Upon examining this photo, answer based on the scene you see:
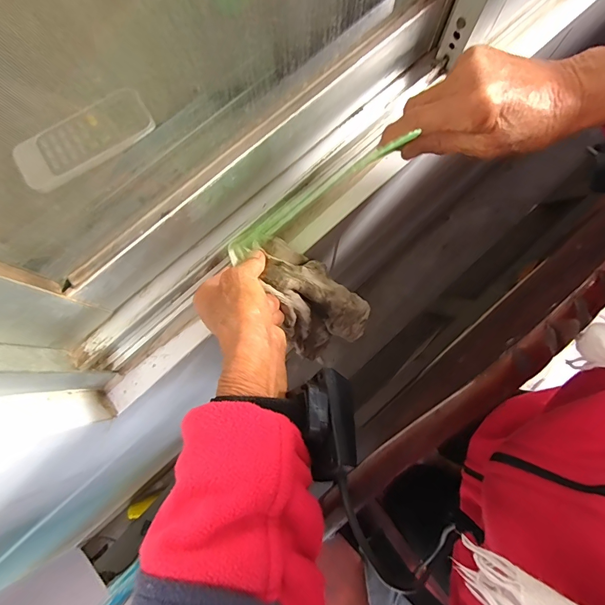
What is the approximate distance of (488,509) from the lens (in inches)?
11.09

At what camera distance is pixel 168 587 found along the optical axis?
0.183m

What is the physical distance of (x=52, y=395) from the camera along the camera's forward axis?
28.9 centimetres

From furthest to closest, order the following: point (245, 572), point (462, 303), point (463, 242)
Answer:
point (463, 242), point (462, 303), point (245, 572)

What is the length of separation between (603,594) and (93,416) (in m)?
0.351

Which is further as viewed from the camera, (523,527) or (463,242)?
(463,242)

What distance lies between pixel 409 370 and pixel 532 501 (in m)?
0.695

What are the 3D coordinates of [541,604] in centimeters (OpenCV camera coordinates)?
(10.3, 13.0, 16.0)

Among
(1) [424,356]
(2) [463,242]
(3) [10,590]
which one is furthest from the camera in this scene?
(2) [463,242]

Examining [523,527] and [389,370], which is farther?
[389,370]

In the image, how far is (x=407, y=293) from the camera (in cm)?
130.3

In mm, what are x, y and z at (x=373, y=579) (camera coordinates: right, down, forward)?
(117, 455, 616)

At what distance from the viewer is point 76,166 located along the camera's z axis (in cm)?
36.0

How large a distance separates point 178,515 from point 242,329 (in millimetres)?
114

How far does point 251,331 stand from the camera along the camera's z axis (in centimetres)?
25.8

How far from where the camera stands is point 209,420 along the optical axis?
0.728ft

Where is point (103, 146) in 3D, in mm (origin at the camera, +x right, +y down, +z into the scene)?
(-194, -153, 367)

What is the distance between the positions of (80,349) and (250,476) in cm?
23.2

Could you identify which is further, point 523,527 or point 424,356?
point 424,356

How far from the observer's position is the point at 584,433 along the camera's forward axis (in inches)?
9.94

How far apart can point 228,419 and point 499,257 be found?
45.21 inches

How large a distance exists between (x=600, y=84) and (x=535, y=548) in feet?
0.951

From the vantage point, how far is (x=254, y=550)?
0.194 meters
